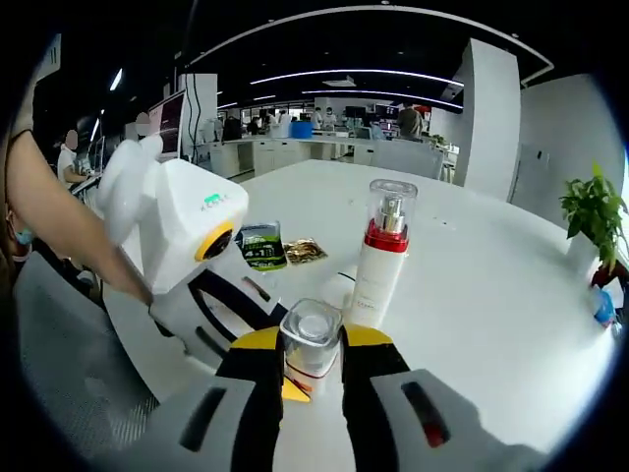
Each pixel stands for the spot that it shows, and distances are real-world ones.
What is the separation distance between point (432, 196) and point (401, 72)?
13.994ft

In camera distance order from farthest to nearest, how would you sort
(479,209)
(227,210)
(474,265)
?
(479,209) > (474,265) > (227,210)

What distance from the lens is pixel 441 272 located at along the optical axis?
300mm

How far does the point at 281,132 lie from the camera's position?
2.663 m

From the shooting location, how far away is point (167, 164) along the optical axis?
80mm

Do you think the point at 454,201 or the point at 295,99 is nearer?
the point at 454,201

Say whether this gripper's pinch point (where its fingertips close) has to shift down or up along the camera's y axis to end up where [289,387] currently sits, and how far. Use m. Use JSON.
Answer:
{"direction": "down", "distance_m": 0.053}

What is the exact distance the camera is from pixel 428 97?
386.7 centimetres

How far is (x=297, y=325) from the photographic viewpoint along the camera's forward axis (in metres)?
0.100

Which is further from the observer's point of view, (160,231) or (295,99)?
(295,99)

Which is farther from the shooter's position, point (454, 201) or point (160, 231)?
point (454, 201)

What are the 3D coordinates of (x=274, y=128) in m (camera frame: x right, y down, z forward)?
(-0.559, -1.564, 2.706)

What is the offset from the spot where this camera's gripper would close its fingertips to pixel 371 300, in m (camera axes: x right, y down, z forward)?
(0.043, 0.006, 0.056)

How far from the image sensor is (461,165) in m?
2.100

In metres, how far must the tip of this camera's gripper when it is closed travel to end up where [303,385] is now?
0.055

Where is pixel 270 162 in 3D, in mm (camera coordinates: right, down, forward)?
(-597, -1027, 2765)

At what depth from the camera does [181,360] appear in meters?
0.166

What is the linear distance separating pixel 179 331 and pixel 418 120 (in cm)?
416.9

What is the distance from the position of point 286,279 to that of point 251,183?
1.788ft

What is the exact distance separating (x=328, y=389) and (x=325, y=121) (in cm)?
547.6

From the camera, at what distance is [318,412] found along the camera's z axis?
0.135 m

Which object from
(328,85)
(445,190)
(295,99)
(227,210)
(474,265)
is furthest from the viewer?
(295,99)

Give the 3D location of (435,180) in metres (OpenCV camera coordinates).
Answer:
(0.614, -0.274, 0.878)

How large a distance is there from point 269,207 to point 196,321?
43.9 cm

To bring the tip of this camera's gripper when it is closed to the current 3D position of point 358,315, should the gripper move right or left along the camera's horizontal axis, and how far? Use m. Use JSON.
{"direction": "right", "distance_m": 0.036}

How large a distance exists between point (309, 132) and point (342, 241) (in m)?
2.690

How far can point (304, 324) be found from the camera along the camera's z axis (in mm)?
100
